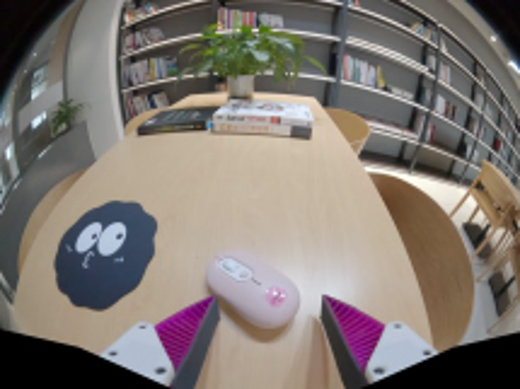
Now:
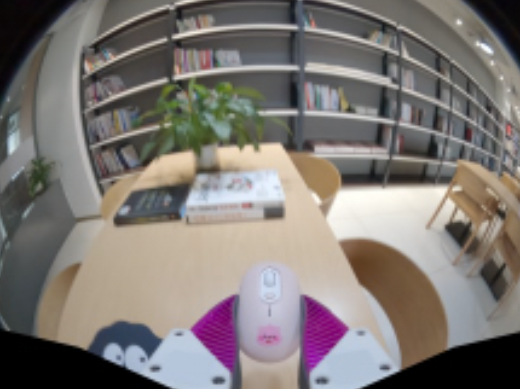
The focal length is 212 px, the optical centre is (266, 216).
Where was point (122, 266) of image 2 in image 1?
[134, 160]
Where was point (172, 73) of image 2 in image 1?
[215, 29]
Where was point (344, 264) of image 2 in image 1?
[369, 184]
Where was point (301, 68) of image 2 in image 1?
[342, 40]
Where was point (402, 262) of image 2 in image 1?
[428, 204]
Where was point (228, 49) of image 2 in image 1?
[272, 14]
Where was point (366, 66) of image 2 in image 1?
[405, 52]
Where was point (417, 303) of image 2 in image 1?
[441, 251]
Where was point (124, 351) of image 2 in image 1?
[103, 229]
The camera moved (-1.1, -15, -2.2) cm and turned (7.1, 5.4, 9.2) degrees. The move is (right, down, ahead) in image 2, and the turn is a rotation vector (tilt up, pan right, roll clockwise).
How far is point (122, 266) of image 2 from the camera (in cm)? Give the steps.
Match in image 1: (134, 160)
Lens distortion: too large to triangulate
Estimated depth ~ 41.7 cm
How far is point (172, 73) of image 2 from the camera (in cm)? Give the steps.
Match in image 1: (215, 29)
Lens distortion: too large to triangulate
Estimated depth ~ 135.6 cm
